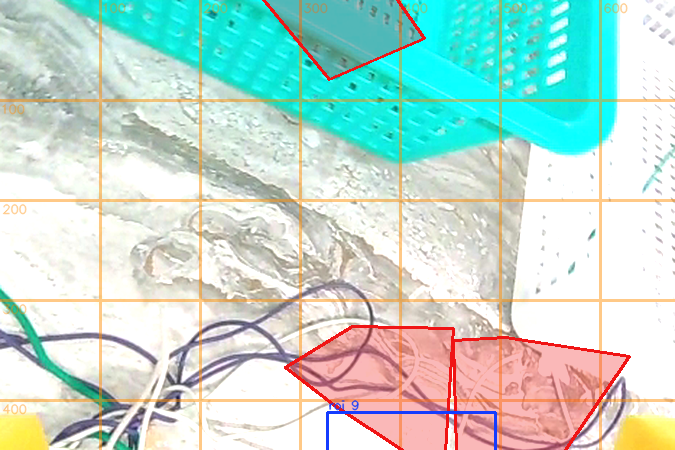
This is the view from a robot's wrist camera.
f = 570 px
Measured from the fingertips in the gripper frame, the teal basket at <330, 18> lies 0 millimeters to the right, 56 millimeters up and 120 millimeters forward.
